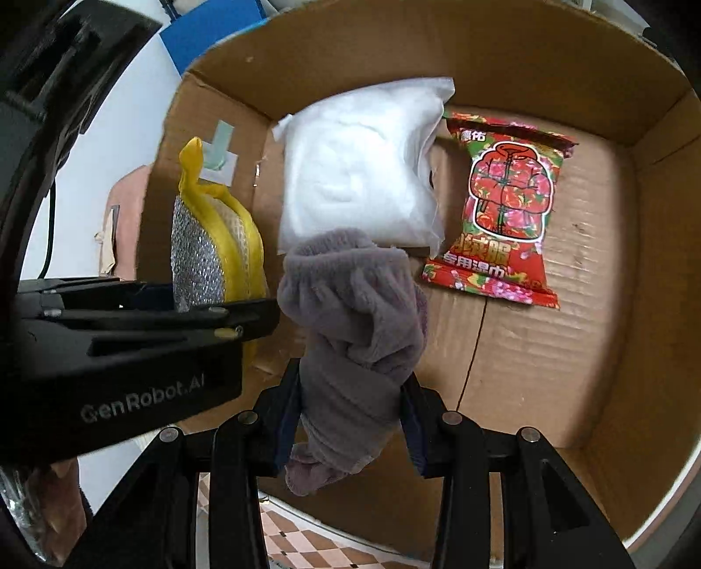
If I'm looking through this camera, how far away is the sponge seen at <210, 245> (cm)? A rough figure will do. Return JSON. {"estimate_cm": 11}
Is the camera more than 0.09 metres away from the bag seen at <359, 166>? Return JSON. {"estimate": true}
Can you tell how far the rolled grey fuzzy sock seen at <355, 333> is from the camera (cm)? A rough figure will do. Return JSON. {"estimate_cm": 9}
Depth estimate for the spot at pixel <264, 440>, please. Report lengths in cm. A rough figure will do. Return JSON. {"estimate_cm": 7}
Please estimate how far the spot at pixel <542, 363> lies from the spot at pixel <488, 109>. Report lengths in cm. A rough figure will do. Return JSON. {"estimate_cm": 17}
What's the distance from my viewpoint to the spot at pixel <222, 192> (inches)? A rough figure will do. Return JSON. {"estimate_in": 5}
